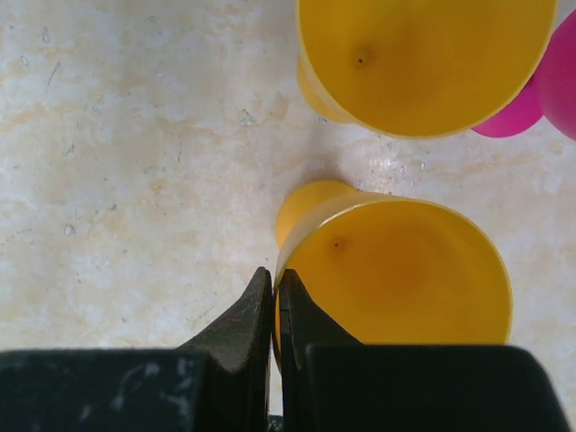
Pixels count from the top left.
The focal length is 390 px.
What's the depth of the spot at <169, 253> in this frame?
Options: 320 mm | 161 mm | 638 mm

320 mm

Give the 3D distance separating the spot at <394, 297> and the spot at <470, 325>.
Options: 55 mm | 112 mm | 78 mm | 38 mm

38 mm

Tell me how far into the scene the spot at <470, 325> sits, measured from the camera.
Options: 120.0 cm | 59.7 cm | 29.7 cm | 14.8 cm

14.8 cm

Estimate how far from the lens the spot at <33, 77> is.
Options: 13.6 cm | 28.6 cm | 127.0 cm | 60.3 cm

28.6 cm

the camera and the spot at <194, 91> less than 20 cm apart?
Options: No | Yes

No

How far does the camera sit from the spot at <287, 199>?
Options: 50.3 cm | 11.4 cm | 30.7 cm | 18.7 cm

30.7 cm

